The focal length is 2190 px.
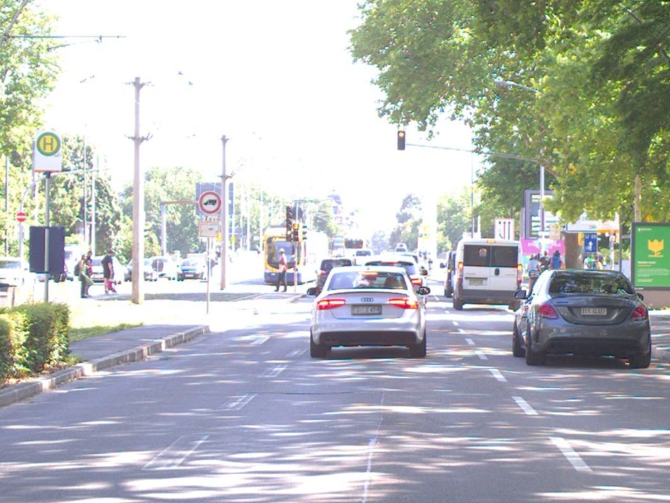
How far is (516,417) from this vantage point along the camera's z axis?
21817mm

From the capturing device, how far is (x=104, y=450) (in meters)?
18.0

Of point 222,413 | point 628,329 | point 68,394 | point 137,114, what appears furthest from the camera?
point 137,114

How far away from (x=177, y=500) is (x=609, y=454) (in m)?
4.88

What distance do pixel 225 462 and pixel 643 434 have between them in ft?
16.7

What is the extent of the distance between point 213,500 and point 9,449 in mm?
4552

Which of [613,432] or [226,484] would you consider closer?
[226,484]

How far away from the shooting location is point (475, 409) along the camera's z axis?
22.9 meters

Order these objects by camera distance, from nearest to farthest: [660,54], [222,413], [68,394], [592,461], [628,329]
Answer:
1. [592,461]
2. [222,413]
3. [68,394]
4. [628,329]
5. [660,54]

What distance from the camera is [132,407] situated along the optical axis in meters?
23.6

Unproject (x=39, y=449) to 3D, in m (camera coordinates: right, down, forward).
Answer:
(-2.44, 1.63, 18.18)

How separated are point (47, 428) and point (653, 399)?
26.3 feet

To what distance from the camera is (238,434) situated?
1926 centimetres

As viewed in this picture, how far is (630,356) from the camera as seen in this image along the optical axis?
104ft

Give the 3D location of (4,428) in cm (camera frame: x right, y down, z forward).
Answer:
(-313, 166, 2089)

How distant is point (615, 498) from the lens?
14.2 metres

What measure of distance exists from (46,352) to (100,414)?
5.50m

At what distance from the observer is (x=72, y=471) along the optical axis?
1618cm

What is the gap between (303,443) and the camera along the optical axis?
1838cm

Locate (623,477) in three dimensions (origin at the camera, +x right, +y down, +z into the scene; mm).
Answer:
(2086, 1618, 15767)

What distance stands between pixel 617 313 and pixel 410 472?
15637 millimetres

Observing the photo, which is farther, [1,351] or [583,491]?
[1,351]

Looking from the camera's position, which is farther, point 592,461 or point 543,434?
point 543,434
